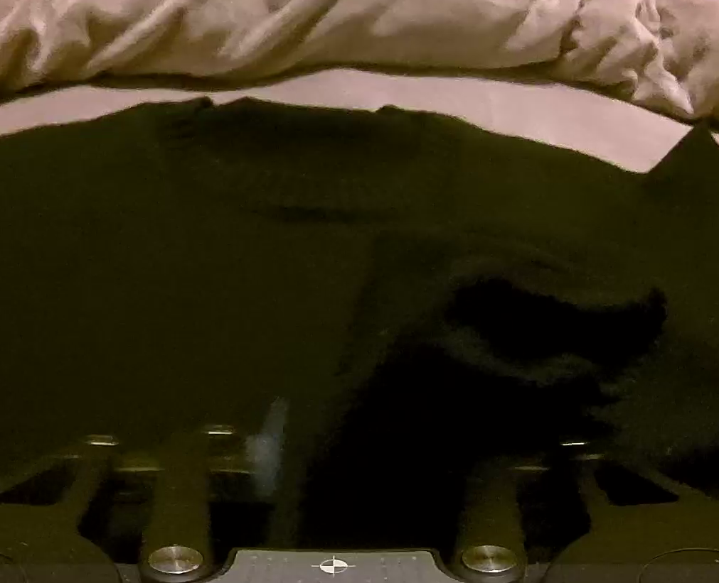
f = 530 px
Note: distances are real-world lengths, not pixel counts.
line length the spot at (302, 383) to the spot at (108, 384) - 6.5 centimetres
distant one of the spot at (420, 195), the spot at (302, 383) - the spot at (420, 195)
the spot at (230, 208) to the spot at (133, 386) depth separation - 8.4 centimetres
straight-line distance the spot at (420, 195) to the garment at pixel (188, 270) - 13.0 centimetres
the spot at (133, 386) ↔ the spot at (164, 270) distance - 6.0 centimetres
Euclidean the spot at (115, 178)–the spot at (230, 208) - 6.8 centimetres
